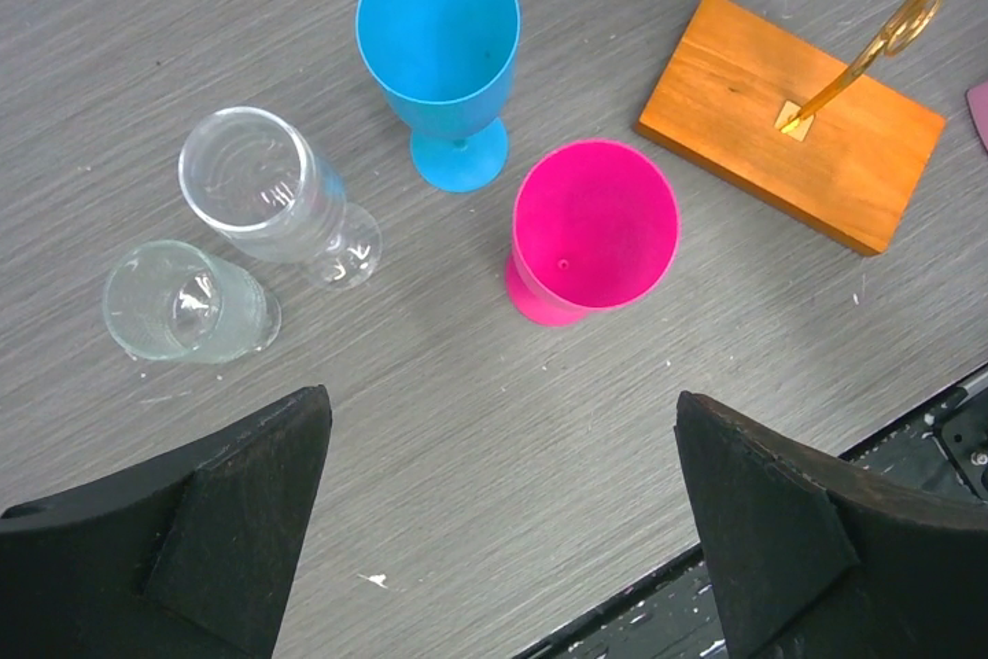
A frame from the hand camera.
If the arm jogs its gripper a bit to the right in the camera image, does that move it away from or toward the pink cup located at (x=594, y=220)?
1) away from 2) toward
Answer: 2
Which way would a fan aimed from the blue cup located at (x=437, y=44) at the pink cup located at (x=594, y=220) push the air, right or left as seen by the camera?
1) right 2) left
Answer: 1
If the picture loses rows of pixels from its bottom, does the pink cup located at (x=594, y=220) outlast the blue cup located at (x=437, y=44)?
1) yes 2) no
Answer: 2
